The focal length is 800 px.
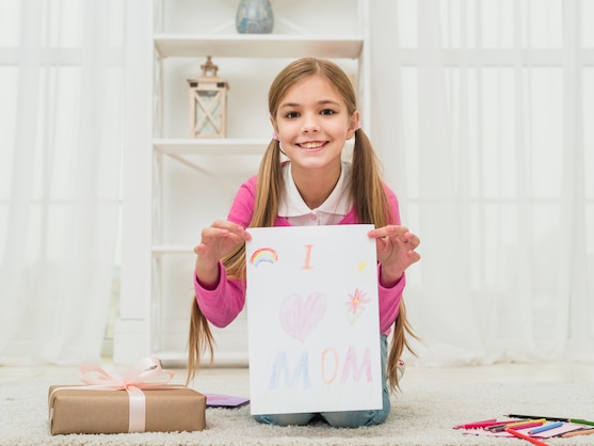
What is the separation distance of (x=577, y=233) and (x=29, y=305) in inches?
69.4

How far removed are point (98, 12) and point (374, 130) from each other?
0.96 m

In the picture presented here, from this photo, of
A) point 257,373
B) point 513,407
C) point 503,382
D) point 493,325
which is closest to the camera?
point 257,373

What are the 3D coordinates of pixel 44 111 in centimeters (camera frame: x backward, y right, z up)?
(-257, -80, 35)

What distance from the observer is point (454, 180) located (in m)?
2.56

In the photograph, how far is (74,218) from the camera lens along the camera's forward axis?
8.36 ft

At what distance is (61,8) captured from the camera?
258 cm

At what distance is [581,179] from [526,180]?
0.18 meters

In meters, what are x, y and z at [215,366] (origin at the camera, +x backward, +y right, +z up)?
(-2.40, -0.24, -0.43)

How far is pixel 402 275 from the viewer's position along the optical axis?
1.38 meters

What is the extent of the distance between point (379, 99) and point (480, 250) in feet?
1.91

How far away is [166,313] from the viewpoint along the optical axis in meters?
2.64

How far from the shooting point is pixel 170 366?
2.42m

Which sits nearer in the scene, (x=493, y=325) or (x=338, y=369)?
(x=338, y=369)

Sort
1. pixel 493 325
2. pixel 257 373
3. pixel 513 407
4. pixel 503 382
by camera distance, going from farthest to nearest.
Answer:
pixel 493 325
pixel 503 382
pixel 513 407
pixel 257 373

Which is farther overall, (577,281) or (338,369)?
(577,281)

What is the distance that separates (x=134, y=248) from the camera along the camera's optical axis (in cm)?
254

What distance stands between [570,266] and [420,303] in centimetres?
50

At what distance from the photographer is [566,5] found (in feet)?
8.59

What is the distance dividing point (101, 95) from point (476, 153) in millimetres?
1214

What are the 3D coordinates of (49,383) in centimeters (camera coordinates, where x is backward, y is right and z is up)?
(-195, -60, -39)

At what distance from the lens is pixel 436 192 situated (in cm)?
255

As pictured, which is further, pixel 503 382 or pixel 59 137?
pixel 59 137
